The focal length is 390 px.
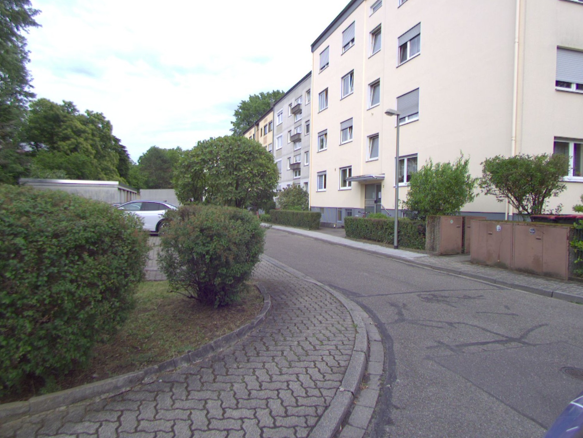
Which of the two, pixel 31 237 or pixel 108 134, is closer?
pixel 31 237

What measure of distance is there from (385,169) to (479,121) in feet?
20.1

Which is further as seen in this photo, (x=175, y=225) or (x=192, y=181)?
(x=192, y=181)

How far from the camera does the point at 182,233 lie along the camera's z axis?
14.4ft

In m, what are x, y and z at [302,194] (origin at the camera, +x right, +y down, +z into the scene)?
(0.83, -1.86, 30.27)

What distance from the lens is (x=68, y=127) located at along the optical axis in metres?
45.4

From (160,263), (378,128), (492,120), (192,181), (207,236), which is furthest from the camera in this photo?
(378,128)

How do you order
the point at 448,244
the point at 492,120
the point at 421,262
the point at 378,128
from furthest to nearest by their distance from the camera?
the point at 378,128
the point at 492,120
the point at 448,244
the point at 421,262

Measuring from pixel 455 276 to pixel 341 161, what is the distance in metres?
16.6

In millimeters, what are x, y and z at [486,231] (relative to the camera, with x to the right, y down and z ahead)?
(4829, 286, 9990)

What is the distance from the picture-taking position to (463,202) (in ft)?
41.0

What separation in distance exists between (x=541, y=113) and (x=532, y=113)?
0.37 metres

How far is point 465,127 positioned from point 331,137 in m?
12.1

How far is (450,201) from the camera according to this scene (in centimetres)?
1272

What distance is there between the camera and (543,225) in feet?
28.2

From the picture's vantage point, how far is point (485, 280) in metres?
8.56

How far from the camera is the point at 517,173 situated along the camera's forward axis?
30.8 ft

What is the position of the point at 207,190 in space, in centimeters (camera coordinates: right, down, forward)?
(-163, -53, 744)

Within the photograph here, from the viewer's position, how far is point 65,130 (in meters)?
44.5

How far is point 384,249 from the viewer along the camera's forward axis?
13154mm

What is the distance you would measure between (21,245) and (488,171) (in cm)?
1053

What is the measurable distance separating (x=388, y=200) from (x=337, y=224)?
12.4 feet

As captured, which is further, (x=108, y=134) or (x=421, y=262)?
(x=108, y=134)
